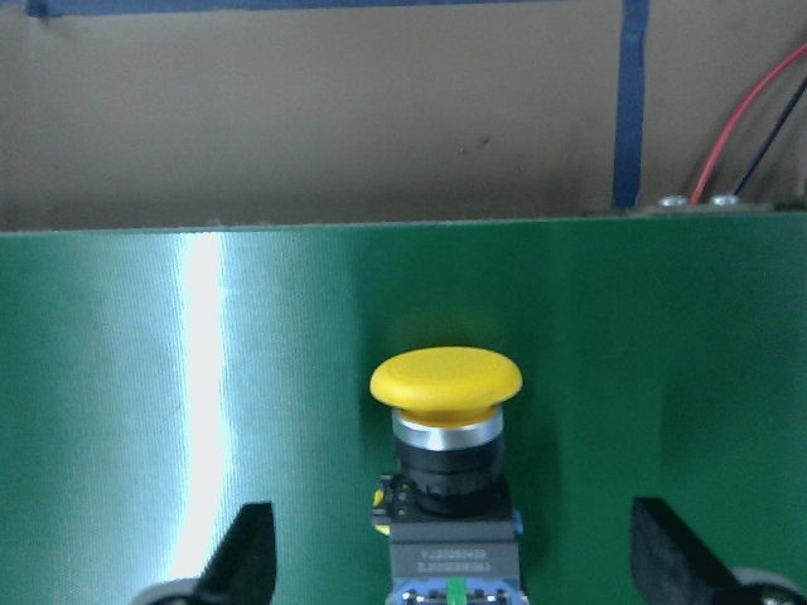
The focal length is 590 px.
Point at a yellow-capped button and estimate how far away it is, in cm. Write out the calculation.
Location: (441, 385)
Edges: (371, 386), (521, 386)
Size in pixels = 521 - 371 = 150 px
Actual size ≈ 4.1 cm
Distance from the camera = focal length × actual size / size in pixels = 590 × 4.1 / 150 = 16.1 cm
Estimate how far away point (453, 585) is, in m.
0.15
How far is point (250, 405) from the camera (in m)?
0.18
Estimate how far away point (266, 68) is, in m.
0.23
